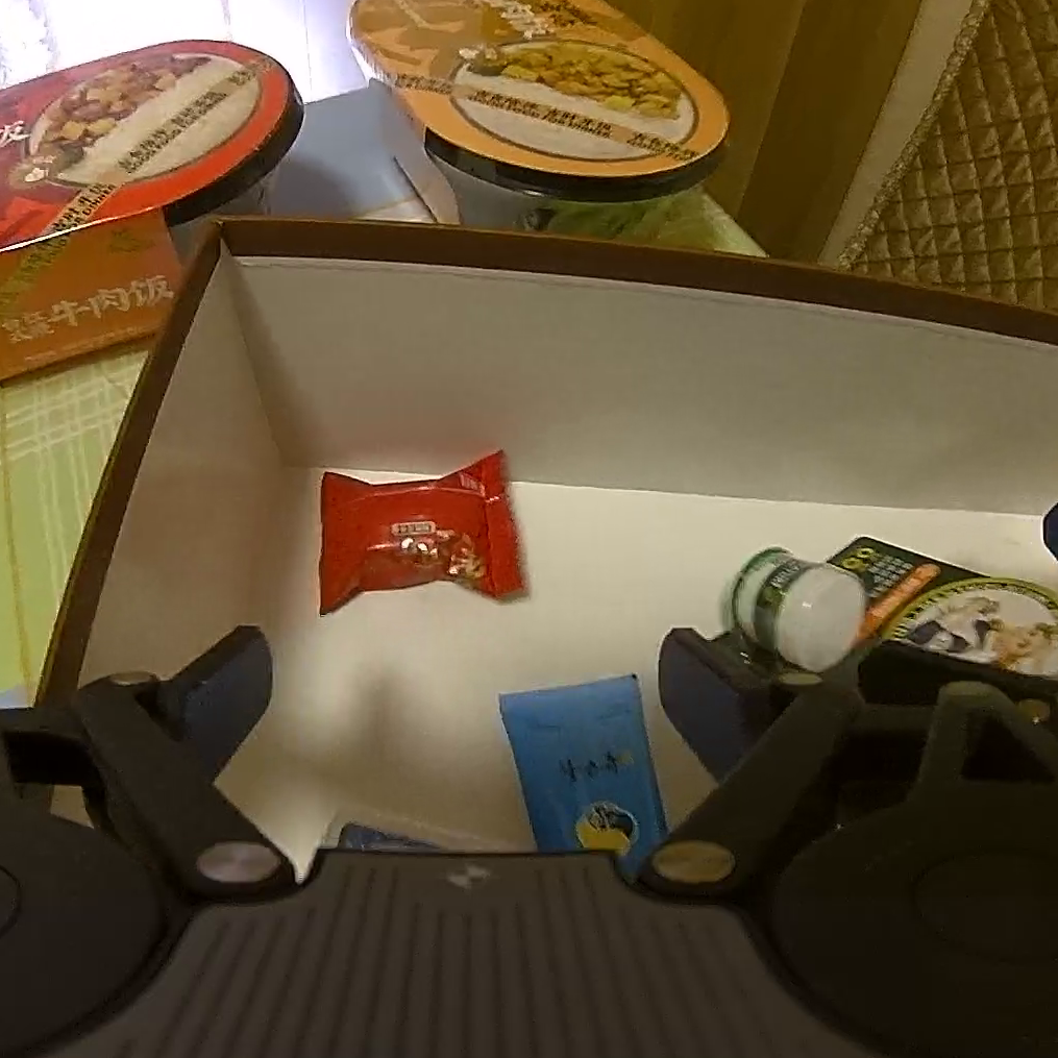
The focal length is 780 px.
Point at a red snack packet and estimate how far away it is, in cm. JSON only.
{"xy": [420, 535], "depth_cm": 24.5}
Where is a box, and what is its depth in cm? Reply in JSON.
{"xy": [587, 253], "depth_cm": 19.2}
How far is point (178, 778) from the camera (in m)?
0.07
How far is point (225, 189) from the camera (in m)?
0.25
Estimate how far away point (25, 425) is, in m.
0.29
